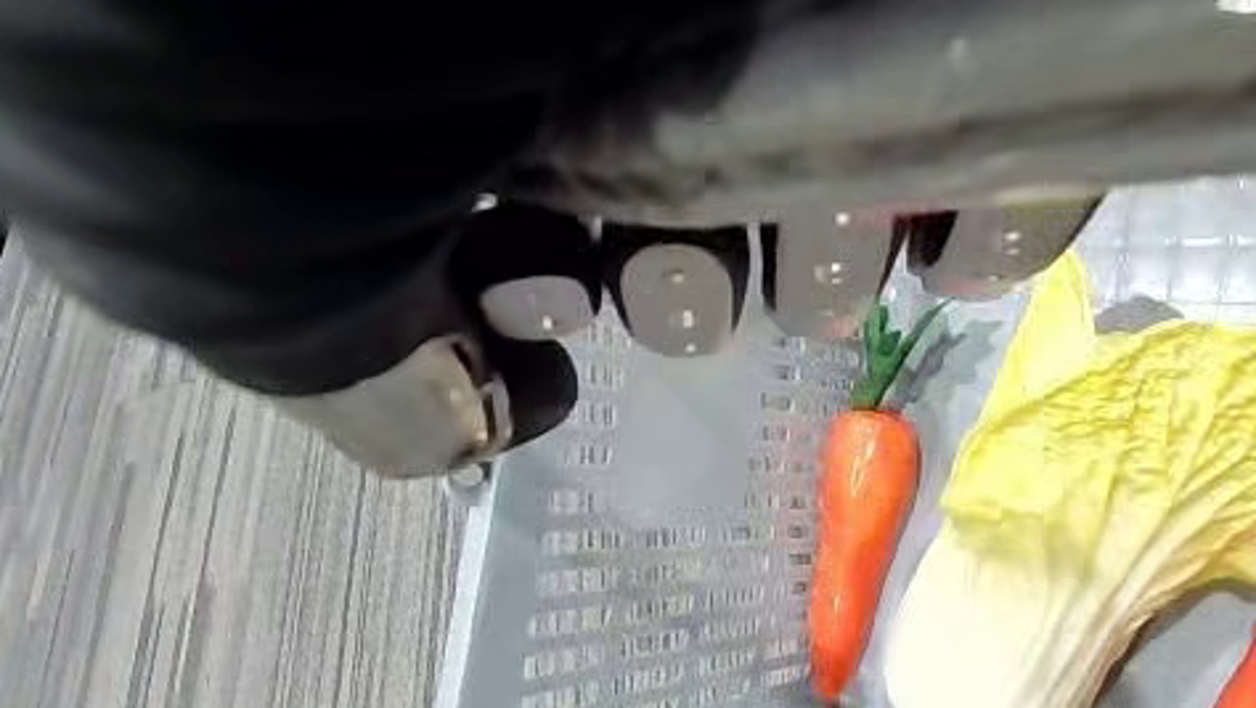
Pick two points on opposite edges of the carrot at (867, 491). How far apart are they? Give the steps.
Actual size ~ 16.3 cm
Edge pixels: (840, 692), (889, 329)
Size in pixels = sqrt((889 - 840)**2 + (692 - 329)**2) = 366 px
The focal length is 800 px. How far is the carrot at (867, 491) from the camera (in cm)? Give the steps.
Distance from the camera = focal length * actual size / size in pixels = 800 * 16.3 / 366 = 35.6 cm
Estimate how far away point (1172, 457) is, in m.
0.264
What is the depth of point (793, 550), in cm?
34.6
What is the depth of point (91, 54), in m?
0.050
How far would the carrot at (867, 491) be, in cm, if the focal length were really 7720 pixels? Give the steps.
Distance from the camera = focal length * actual size / size in pixels = 7720 * 16.3 / 366 = 343.8 cm
